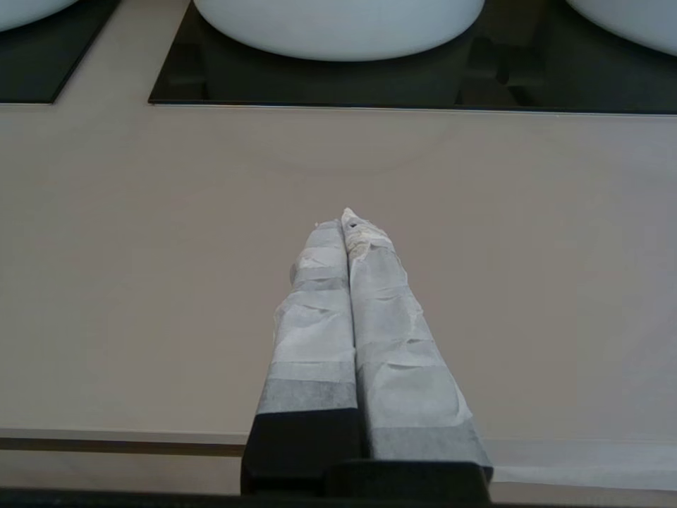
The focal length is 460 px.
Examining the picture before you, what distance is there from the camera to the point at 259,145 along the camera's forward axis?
1.076 ft

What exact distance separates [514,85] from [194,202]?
10.81 inches

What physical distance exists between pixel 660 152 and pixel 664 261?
0.344ft

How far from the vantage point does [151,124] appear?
33.9cm

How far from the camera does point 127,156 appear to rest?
31.7 centimetres

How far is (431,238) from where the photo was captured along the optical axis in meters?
0.282

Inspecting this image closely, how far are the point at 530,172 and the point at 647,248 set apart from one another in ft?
0.274

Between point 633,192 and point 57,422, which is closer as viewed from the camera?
point 57,422

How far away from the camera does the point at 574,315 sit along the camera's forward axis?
0.254 m

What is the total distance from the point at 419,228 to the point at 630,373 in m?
0.132

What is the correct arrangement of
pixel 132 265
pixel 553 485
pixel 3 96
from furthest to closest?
pixel 3 96 → pixel 132 265 → pixel 553 485

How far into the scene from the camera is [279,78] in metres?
0.378

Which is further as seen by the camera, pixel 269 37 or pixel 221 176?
pixel 269 37

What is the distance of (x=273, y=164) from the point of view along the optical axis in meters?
0.317

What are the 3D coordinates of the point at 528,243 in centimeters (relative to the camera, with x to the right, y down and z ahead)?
(11.5, -0.7, 28.3)

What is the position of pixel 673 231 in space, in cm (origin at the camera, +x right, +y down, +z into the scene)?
(20.7, -1.4, 29.3)

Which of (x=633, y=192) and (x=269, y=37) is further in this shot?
(x=269, y=37)

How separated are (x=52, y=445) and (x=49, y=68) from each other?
33.7 centimetres

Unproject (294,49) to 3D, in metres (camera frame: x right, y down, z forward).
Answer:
(-0.039, -0.177, 0.392)

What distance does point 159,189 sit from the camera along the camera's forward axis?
29.8 cm

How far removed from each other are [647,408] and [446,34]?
12.98 inches

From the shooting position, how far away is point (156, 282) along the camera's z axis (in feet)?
0.835

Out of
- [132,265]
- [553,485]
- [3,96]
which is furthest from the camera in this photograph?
[3,96]
